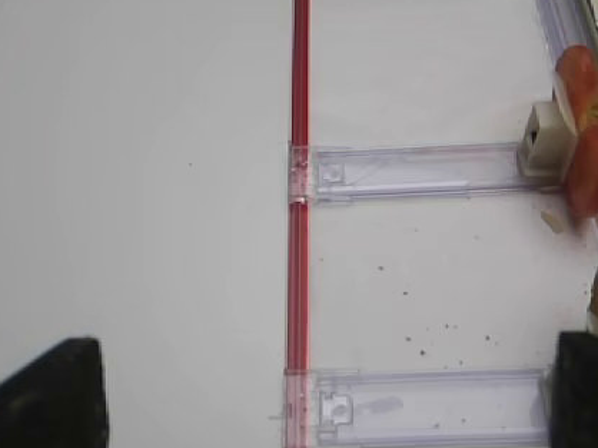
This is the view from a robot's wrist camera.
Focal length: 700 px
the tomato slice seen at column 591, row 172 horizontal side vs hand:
right
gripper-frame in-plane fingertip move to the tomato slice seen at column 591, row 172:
right by 13.1 centimeters, down by 3.2 centimeters
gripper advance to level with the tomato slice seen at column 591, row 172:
22.3 centimeters
